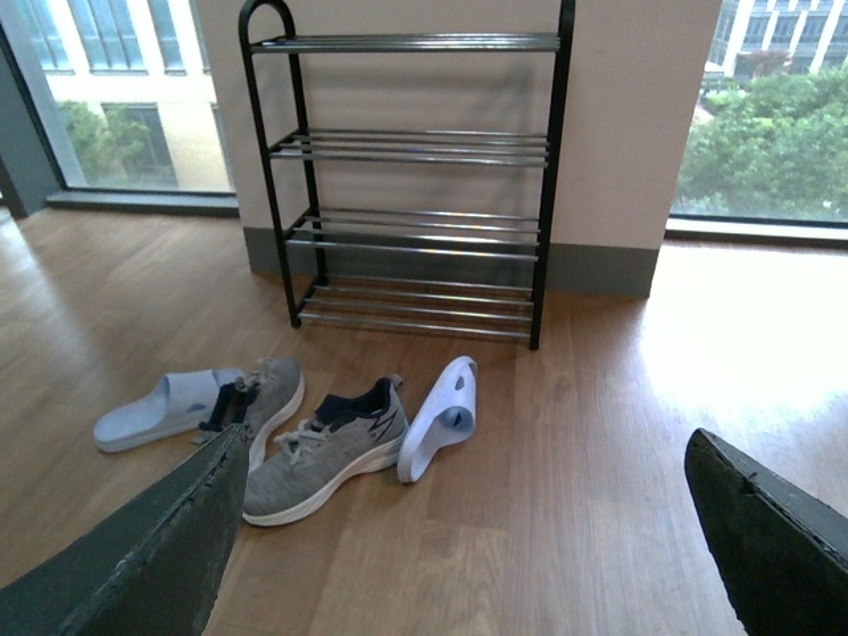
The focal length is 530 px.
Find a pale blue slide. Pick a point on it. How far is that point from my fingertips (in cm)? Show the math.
Where the fingertips would meet: at (465, 442), depth ~ 10.0 cm
Pale blue slide: at (443, 423), depth ~ 78.7 cm
Ahead = object depth - fingertip depth = 78.7 - 10.0 = 68.7 cm
Right of the fingertips ~ 2.0 cm
Down from the fingertips ~ 12.5 cm
Total distance = sqrt(ahead**2 + right**2 + down**2) = sqrt(68.7**2 + 2.0**2 + 12.5**2) = 69.9 cm
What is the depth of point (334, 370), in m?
0.982
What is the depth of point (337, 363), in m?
1.005
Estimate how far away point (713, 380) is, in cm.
92.3
